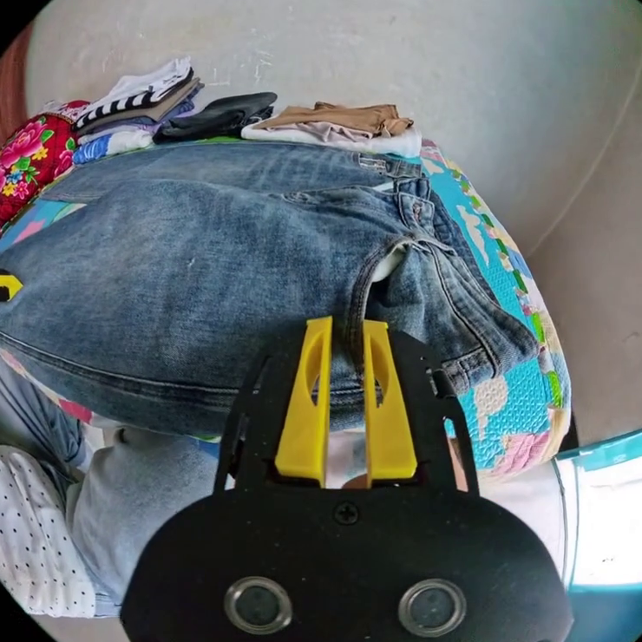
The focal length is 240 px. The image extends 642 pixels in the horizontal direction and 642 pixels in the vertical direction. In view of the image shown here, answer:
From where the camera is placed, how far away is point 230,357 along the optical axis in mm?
184

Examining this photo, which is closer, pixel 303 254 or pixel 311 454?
pixel 311 454

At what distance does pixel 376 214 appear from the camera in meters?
0.26

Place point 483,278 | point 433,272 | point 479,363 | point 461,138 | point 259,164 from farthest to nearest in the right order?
point 461,138, point 259,164, point 483,278, point 433,272, point 479,363

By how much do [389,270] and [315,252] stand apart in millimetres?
73

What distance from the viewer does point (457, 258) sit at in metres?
0.24

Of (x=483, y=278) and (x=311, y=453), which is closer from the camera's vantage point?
(x=311, y=453)

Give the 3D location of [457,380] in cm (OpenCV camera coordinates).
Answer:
(10.2, 4.5, 16.1)

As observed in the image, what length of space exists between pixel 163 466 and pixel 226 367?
0.12m

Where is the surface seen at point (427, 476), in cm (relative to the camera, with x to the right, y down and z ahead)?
(2.7, 4.2, 5.3)

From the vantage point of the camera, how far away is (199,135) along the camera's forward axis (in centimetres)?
53.9

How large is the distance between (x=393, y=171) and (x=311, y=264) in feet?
1.15

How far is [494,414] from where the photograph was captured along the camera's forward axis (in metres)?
0.18

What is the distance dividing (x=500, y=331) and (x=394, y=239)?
13.3cm

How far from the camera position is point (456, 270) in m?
0.23

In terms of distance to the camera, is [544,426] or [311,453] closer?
[311,453]

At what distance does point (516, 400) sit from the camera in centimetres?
18.9

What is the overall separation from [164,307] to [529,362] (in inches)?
15.12

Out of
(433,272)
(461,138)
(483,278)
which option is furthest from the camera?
(461,138)

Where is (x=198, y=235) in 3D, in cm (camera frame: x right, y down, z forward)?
(-13.6, -9.3, 24.3)

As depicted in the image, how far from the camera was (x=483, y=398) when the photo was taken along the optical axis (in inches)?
7.38

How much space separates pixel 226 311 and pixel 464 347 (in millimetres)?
200

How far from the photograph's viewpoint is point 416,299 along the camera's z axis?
0.20 m
